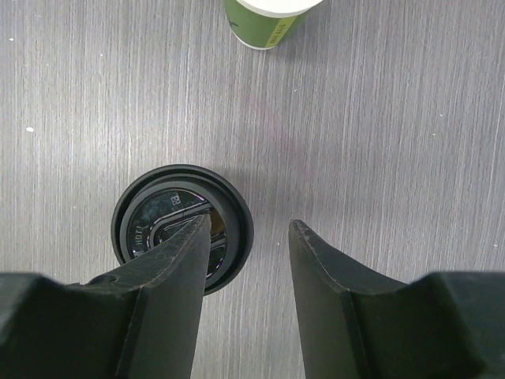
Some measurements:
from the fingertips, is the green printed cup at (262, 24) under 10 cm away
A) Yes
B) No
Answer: B
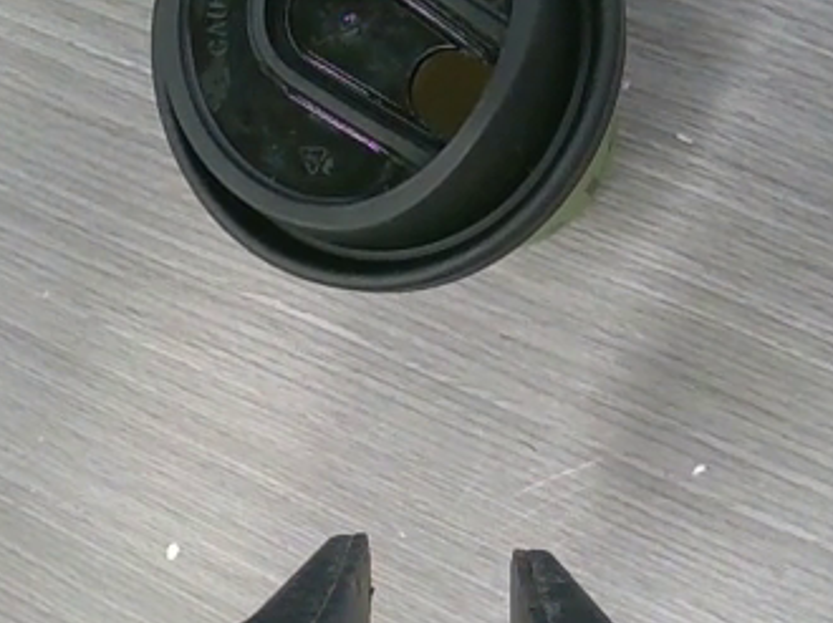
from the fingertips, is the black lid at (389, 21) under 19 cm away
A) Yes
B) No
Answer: A
